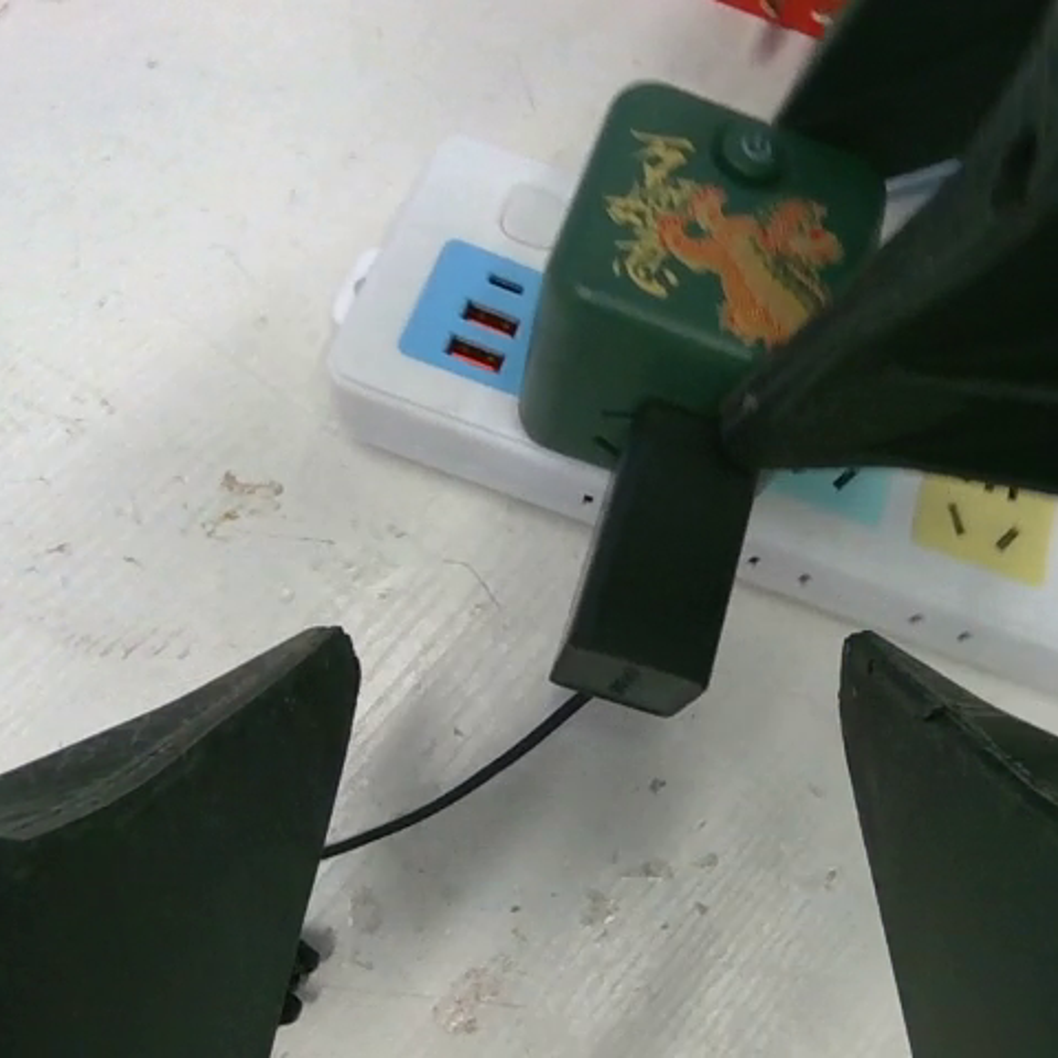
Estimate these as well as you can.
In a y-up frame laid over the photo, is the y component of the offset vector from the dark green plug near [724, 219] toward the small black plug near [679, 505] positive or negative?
Negative
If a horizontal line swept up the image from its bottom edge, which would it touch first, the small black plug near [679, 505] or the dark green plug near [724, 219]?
The small black plug
